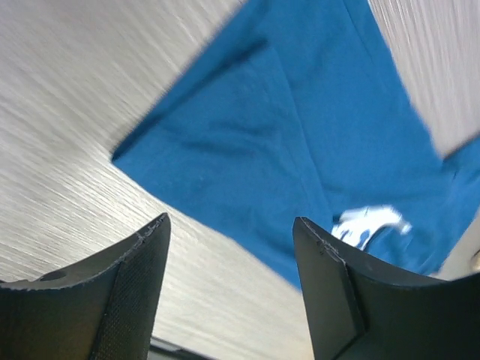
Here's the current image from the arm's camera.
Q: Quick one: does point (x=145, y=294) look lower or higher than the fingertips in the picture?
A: Point (x=145, y=294) is lower in the picture.
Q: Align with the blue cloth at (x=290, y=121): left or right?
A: I'm going with right.
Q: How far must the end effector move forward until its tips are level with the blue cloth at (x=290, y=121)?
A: 15.3 cm in the pointing direction.
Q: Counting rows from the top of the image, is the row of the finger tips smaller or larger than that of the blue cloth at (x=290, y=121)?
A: The row number is larger for the finger tips.
